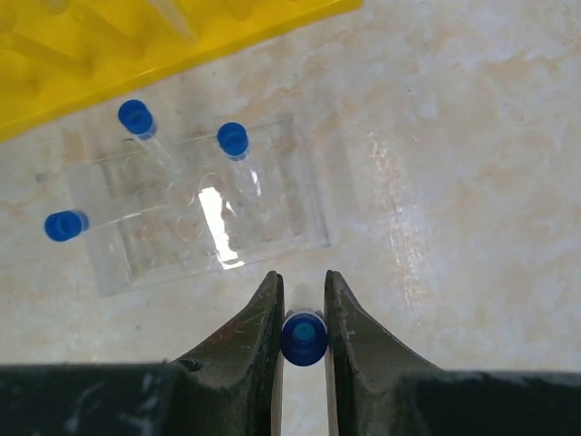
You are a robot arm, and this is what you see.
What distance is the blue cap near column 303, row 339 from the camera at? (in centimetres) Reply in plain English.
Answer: The camera is 10.8 centimeters from the blue cap near column 303, row 339.
